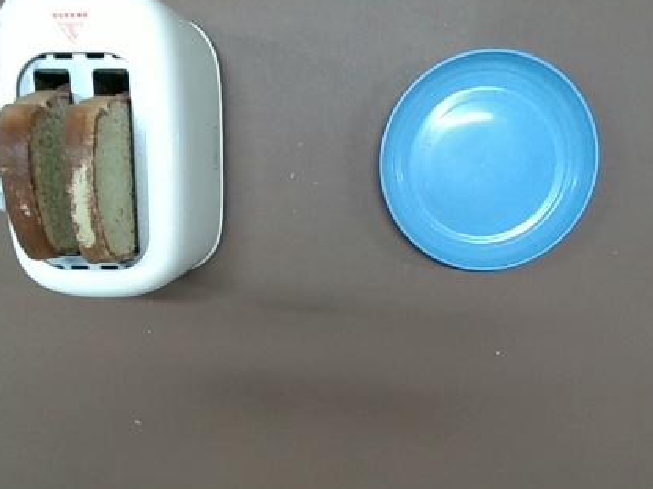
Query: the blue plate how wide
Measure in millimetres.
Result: 196 mm.
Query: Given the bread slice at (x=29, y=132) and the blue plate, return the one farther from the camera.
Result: The blue plate.
